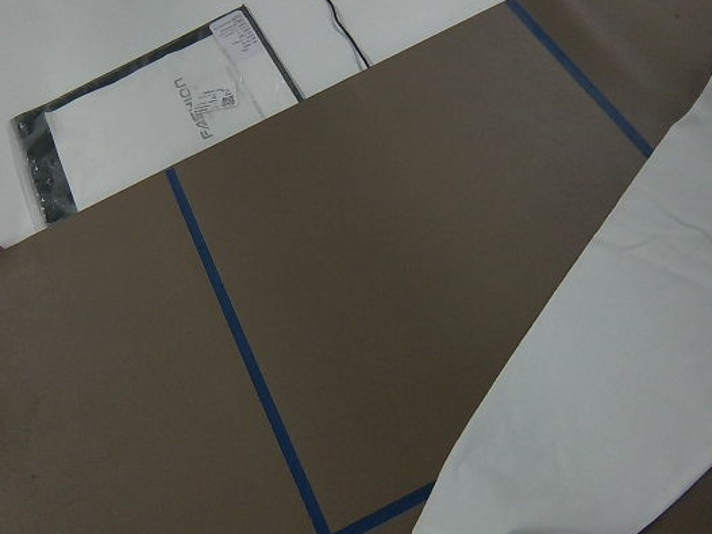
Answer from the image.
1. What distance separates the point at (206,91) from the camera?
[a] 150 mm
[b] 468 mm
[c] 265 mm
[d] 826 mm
[d] 826 mm
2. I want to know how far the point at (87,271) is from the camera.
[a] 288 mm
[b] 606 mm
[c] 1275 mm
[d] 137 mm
[b] 606 mm
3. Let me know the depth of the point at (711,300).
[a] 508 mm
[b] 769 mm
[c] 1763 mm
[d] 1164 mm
[a] 508 mm
